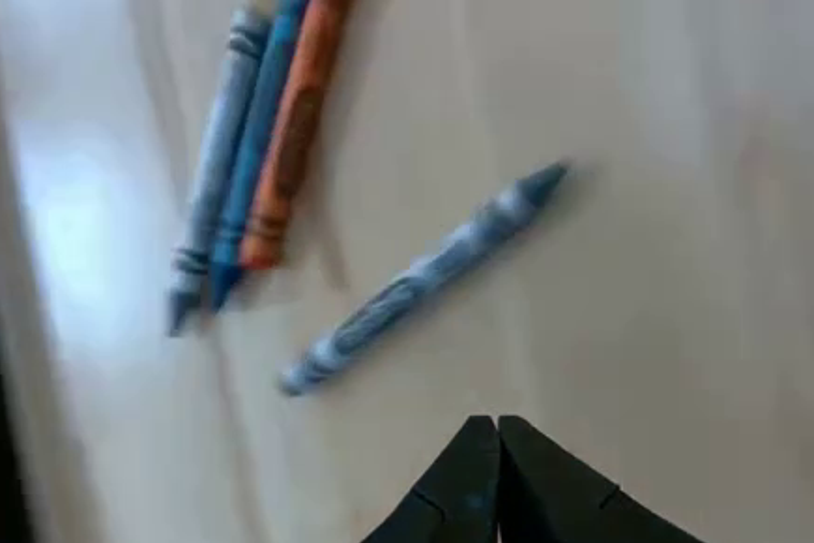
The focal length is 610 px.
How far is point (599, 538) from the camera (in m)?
0.064
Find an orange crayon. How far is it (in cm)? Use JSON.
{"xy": [309, 77], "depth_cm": 15.3}
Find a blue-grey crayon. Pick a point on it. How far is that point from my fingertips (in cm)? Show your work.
Where the fingertips would meet: at (500, 448), depth ≈ 11.0 cm
Blue-grey crayon: at (504, 216), depth ≈ 13.9 cm
Ahead = object depth − fingertip depth = 13.9 − 11.0 = 2.9 cm
Right of the fingertips ≈ 0.4 cm
Down from the fingertips ≈ -4.8 cm
Total distance = √(ahead² + right² + down²) = √(2.9² + 0.4² + (-4.8)²) = 5.6 cm
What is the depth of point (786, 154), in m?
0.123
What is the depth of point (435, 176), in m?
0.150
